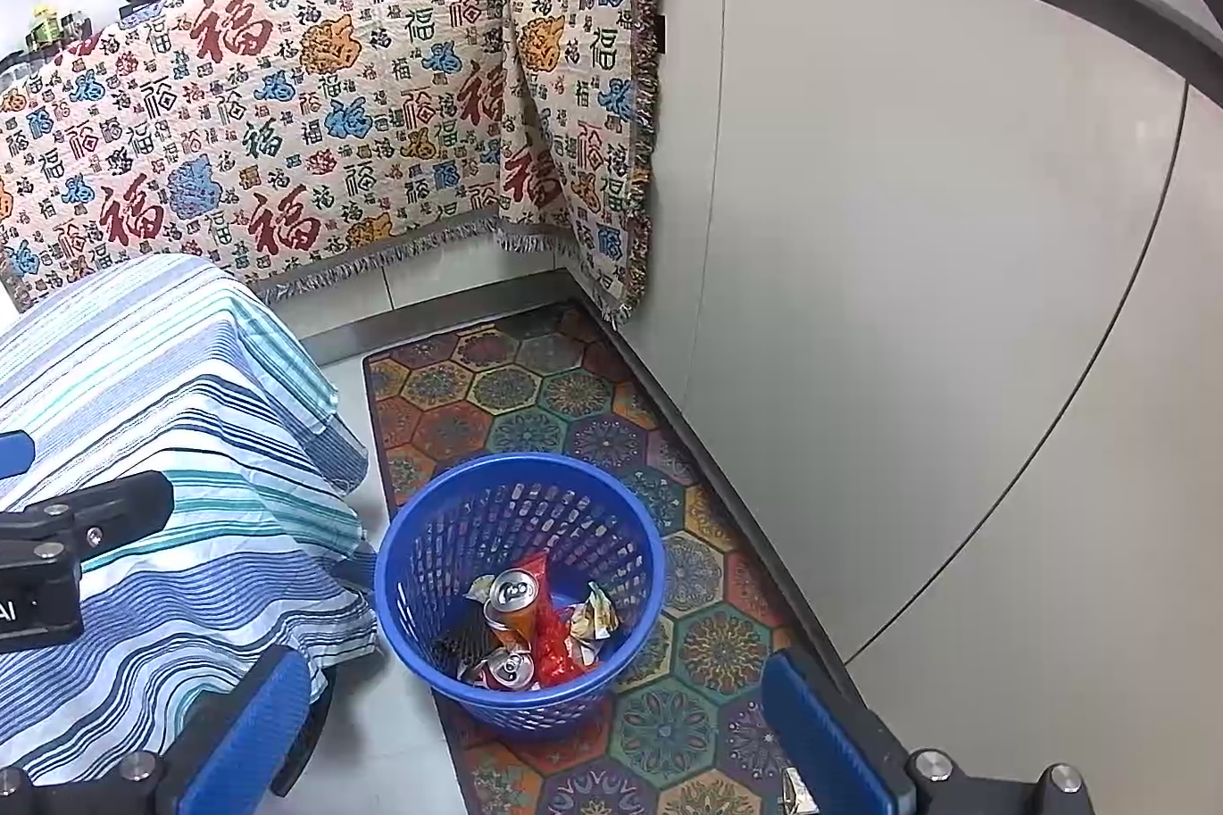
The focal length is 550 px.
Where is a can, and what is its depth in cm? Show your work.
Pixel: (516, 591)
Opposite edges: (509, 626), (518, 568)
Size in the image = sqrt((518 - 509)^2 + (626 - 568)^2) = 59 px
Actual size ≈ 6.5 cm
Depth = focal length * actual size / size in the image = 550 * 6.5 / 59 = 60.6 cm
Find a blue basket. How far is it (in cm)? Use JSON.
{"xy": [491, 510], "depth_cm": 59.2}
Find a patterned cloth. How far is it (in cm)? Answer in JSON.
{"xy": [312, 115], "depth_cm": 66.0}
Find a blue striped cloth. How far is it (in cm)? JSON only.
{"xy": [159, 365], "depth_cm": 36.6}
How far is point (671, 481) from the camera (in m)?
0.847
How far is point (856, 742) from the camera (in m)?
0.073
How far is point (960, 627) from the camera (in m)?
0.362
